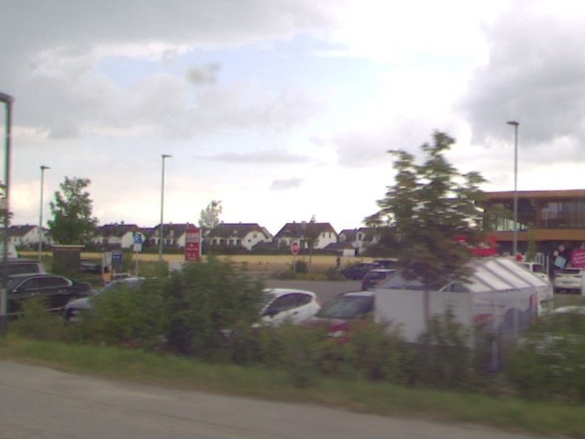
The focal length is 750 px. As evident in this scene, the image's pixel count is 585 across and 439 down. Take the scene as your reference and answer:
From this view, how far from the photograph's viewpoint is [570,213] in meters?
71.8

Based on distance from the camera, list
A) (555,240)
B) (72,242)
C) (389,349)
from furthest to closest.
(555,240) → (72,242) → (389,349)

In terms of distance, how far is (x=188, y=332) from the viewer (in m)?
16.6

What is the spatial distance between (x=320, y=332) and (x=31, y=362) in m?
5.21

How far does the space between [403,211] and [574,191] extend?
61.3 meters

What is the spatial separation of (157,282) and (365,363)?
5.30m

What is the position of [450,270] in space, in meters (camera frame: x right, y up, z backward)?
(2.96, -0.90, -13.75)

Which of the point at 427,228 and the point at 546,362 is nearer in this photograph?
the point at 546,362

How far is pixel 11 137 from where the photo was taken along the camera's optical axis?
522 inches

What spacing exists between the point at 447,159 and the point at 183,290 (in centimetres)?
602

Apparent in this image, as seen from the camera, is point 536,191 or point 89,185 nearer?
point 89,185

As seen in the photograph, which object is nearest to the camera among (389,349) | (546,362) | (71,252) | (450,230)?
(546,362)

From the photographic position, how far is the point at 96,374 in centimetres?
1021

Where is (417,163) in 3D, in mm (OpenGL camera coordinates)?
(2323, 994, -13660)

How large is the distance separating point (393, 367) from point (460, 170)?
13.0ft

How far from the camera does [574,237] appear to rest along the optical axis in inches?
2482

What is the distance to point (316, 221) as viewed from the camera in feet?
261

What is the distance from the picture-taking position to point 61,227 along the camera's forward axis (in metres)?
57.4

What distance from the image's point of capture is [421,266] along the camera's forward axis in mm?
13073

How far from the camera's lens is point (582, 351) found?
32.5 feet

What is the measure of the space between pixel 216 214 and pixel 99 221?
1190 centimetres

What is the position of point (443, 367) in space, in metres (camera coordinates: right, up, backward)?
(2.31, -2.16, -11.19)

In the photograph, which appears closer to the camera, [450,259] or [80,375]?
[80,375]
